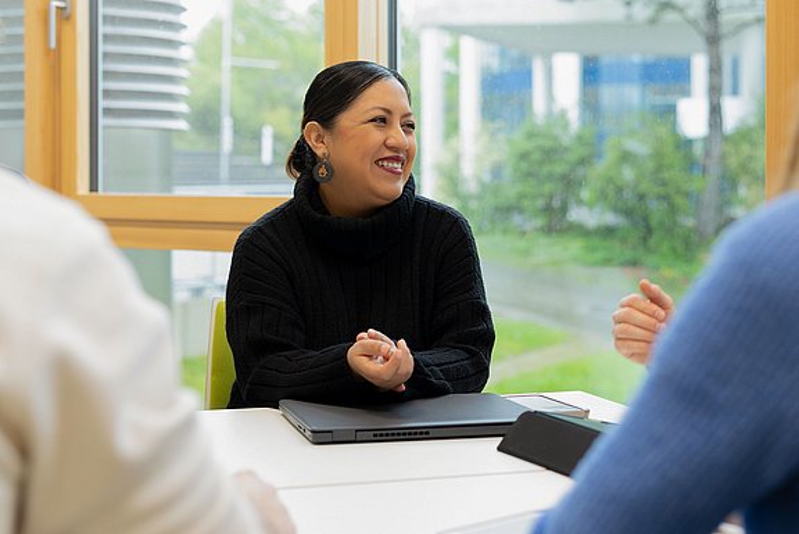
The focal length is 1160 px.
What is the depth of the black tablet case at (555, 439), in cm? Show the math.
Edge pixels: (497, 449), (612, 424)
True size ~ 17.7 cm
Size in pixels = sqrt((612 - 497)**2 + (449 - 424)**2) = 118 px
Distance from the camera = focal length * true size / size in pixels = 1160 * 17.7 / 118 = 174.0 cm
